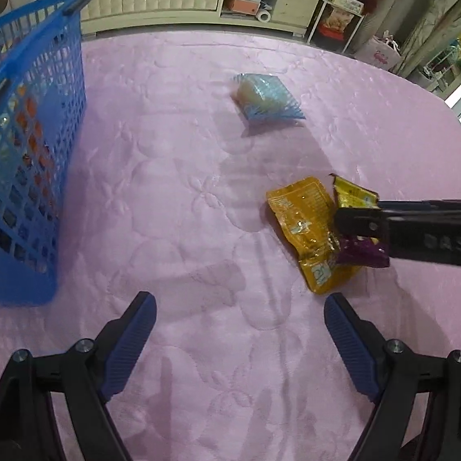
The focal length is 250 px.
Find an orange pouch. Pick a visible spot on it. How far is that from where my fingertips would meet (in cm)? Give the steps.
Where the fingertips would meet: at (238, 291), depth ~ 13.1 cm
Orange pouch: at (304, 222), depth ~ 19.8 cm
Ahead = object depth - fingertip depth = 19.8 - 13.1 = 6.7 cm
Right of the fingertips ~ 5.4 cm
Down from the fingertips ~ -3.8 cm
Distance = sqrt(ahead**2 + right**2 + down**2) = sqrt(6.7**2 + 5.4**2 + (-3.8)**2) = 9.4 cm
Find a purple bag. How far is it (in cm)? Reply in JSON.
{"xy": [361, 254], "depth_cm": 16.9}
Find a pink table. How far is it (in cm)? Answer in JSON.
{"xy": [194, 197], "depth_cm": 19.3}
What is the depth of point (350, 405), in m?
0.15
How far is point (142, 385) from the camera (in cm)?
13.1
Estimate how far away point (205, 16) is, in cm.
104.6
